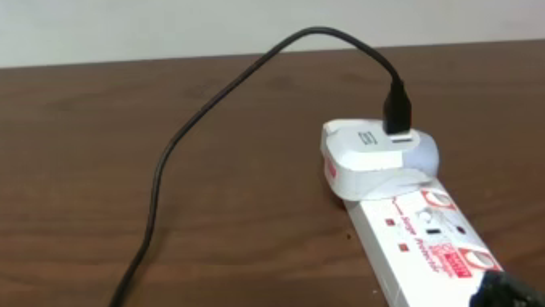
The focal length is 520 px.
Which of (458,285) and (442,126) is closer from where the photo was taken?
(458,285)

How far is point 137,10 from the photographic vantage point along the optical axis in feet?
1.859

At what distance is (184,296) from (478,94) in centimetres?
36.7

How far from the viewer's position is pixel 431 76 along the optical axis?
56.6cm

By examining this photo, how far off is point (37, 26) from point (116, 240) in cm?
33.4

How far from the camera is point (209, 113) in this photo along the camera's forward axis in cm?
49.4

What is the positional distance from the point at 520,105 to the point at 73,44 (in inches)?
18.36

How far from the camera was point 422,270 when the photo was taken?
29.3 cm

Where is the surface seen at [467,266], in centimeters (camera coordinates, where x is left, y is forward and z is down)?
(-10.2, 29.8, 6.0)

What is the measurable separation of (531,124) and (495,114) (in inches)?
1.13

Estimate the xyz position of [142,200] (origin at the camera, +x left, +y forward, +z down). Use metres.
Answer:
(0.098, 0.382, 0.035)

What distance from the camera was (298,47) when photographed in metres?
0.623

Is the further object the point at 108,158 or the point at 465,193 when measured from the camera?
the point at 108,158

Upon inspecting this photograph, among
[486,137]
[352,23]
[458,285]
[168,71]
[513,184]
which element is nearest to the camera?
[458,285]

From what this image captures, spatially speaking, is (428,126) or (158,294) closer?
(158,294)

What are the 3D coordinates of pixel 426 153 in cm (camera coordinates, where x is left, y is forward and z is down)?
(-9.4, 34.1, 0.0)

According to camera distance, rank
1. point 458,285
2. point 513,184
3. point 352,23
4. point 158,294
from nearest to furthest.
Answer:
point 458,285, point 158,294, point 513,184, point 352,23

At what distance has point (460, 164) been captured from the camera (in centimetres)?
43.1

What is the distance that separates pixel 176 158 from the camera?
0.429 m

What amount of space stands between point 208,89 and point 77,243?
244 millimetres

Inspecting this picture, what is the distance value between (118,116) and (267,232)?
0.212 m

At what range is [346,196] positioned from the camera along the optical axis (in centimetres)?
35.0

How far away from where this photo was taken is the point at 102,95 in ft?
1.717
